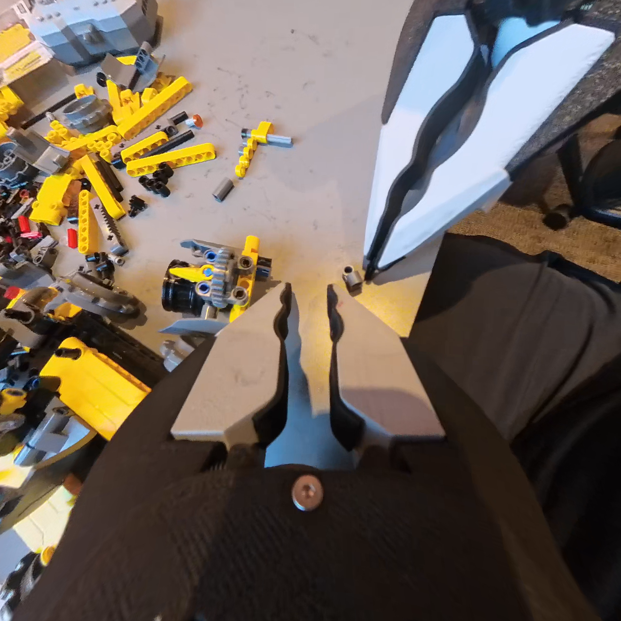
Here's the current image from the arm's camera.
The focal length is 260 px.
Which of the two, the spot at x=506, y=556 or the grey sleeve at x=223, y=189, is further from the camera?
grey sleeve at x=223, y=189
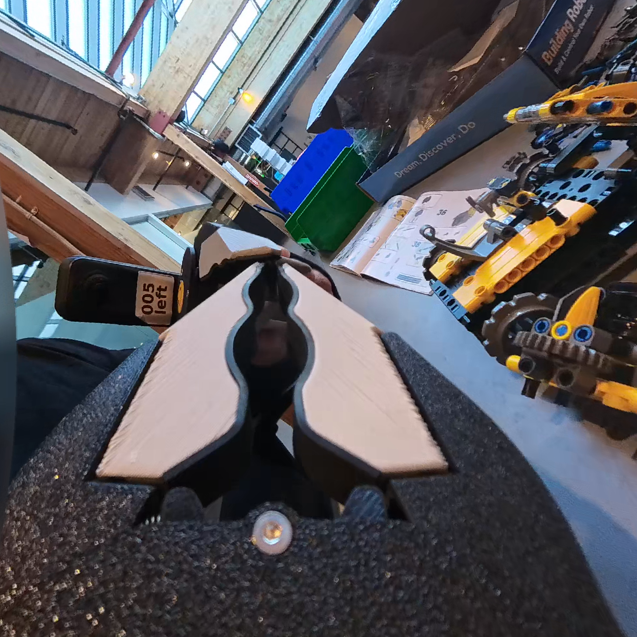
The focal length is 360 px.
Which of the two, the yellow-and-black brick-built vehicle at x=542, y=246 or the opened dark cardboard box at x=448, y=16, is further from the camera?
opened dark cardboard box
